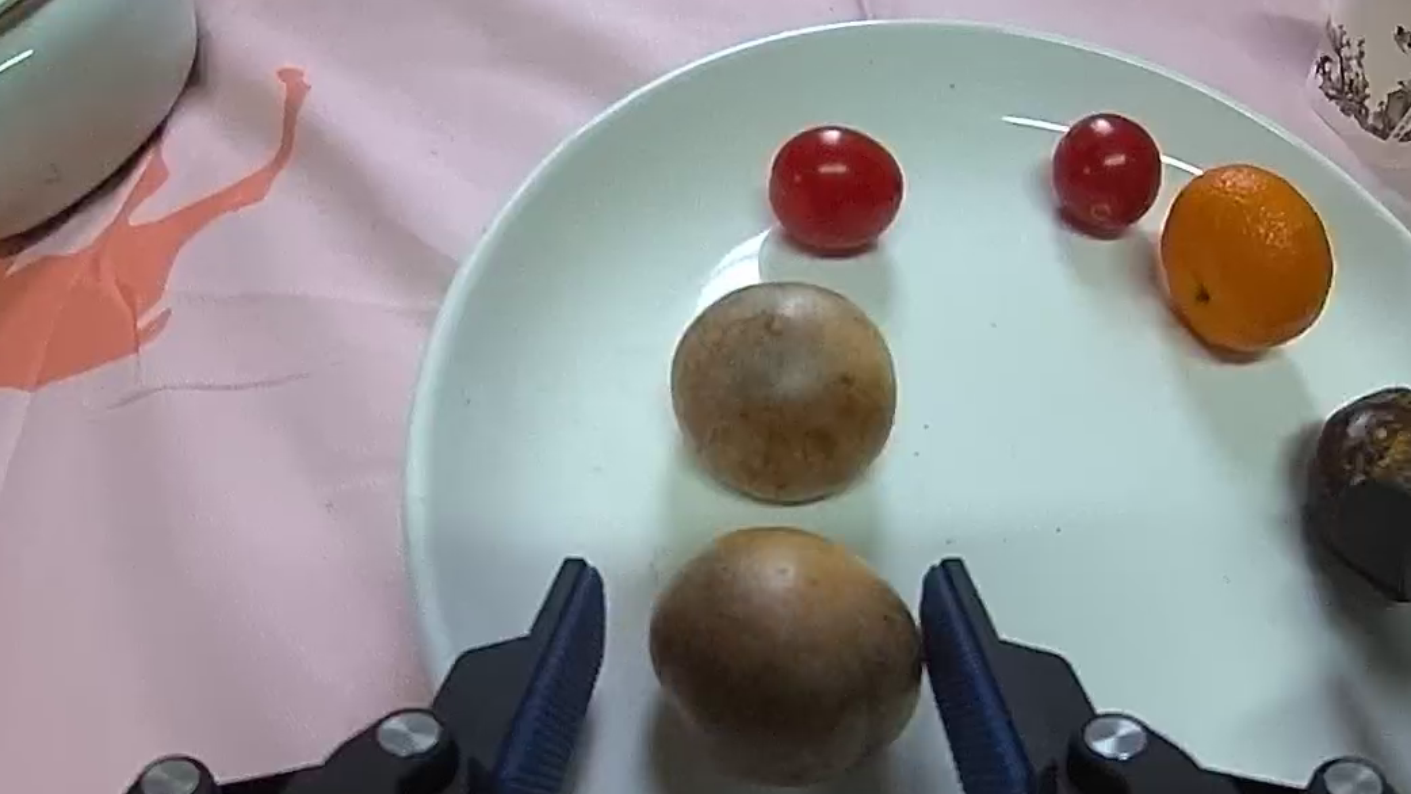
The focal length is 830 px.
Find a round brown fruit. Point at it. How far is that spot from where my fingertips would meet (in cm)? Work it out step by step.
Where the fingertips would meet: pixel (755, 580), depth ≈ 13.1 cm
Round brown fruit: pixel (792, 656), depth ≈ 9.8 cm
Ahead = object depth - fingertip depth = 9.8 - 13.1 = -3.3 cm
Right of the fingertips ≈ 0.5 cm
Down from the fingertips ≈ 0.1 cm
Total distance = √(ahead² + right² + down²) = √((-3.3)² + 0.5² + 0.1²) = 3.3 cm
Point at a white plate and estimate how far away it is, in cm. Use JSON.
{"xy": [1108, 473], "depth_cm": 16.6}
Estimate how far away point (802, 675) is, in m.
0.097
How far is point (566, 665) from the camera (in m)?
0.098
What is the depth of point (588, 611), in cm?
11.0
